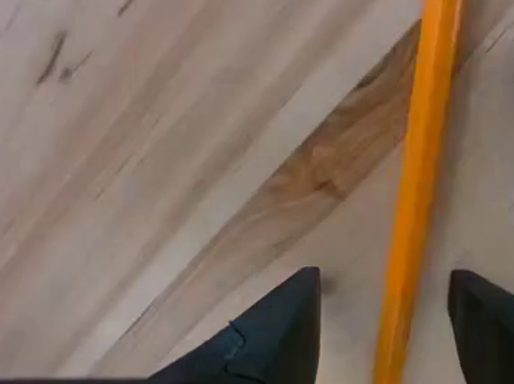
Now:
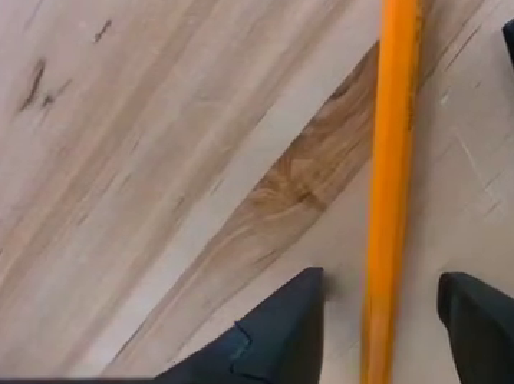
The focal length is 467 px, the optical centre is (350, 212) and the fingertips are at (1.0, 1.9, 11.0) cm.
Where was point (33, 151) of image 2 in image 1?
[51, 123]
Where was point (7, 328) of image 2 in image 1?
[18, 298]
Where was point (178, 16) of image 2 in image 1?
out of view
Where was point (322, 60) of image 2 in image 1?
[350, 48]
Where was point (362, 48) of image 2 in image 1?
[392, 36]
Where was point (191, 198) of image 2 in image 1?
[209, 180]
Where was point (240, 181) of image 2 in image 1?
[259, 166]
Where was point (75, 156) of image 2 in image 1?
[93, 131]
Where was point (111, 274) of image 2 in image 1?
[125, 249]
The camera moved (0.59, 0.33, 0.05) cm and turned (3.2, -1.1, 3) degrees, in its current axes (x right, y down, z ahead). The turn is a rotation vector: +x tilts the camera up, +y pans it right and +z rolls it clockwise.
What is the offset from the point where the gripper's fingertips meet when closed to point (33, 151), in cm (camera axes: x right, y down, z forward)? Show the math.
In image 1: (51, 123)
Lens distortion: small
With the camera's turn undone = (51, 123) rotated by (-3.2, 1.1, -3) degrees = (62, 166)
Shift in x = 62 - 33 = 29 px
Pixels from centre = 62 - 350 = -288 px
Depth = (focal length * move right - pixels from centre * move ahead) / shift = (467 * 0.59 - (-288) * 0.05) / 29 = (275.53 - (-14.4)) / 29 = 289.93 / 29 = 10.0 cm
Right of the camera = (x - centre x) * depth / focal length = (33 - 350) * 10.0 / 467 = -6.8 cm
Down from the camera = (y - centre y) * depth / focal length = (151 - 212) * 10.0 / 467 = -1.3 cm
Offset = (right, down, depth) - fingertips = (-6.8, -1.3, 10.0) - (1.0, 1.9, 11.0) = (-7.8, -3.2, -1.0) cm
Between the fingers? no
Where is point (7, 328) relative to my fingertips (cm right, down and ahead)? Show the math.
In image 1: (18, 298)
Lens distortion: small
With the camera's turn undone = (18, 298) rotated by (-3.2, 1.1, -3) degrees = (33, 341)
Shift in x = 33 - 7 = 26 px
Pixels from centre = 33 - 350 = -317 px
Depth = (focal length * move right - pixels from centre * move ahead) / shift = (467 * 0.59 - (-317) * 0.05) / 26 = (275.53 - (-15.85)) / 26 = 291.38 / 26 = 11.2 cm
Right of the camera = (x - centre x) * depth / focal length = (7 - 350) * 11.2 / 467 = -8.2 cm
Down from the camera = (y - centre y) * depth / focal length = (328 - 212) * 11.2 / 467 = 2.8 cm
Offset = (right, down, depth) - fingertips = (-8.2, 2.8, 11.2) - (1.0, 1.9, 11.0) = (-9.2, 0.9, 0.2) cm
Between the fingers? no
